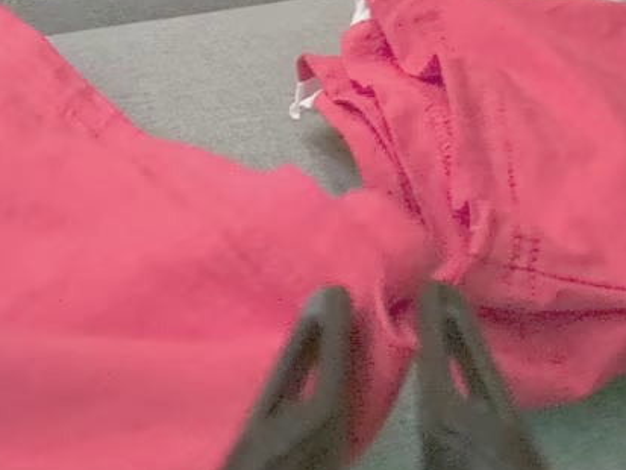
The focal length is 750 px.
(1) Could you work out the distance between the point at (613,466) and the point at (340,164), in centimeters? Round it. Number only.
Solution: 13
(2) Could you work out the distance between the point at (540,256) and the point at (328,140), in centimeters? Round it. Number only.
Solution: 12
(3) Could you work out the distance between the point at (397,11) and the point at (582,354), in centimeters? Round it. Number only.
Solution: 13
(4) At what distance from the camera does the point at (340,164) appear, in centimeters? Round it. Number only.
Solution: 25
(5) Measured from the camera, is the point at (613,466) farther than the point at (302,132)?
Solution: No.
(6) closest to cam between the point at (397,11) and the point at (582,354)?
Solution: point at (582,354)
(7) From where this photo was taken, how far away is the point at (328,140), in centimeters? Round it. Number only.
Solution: 26
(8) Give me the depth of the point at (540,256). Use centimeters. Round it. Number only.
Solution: 16
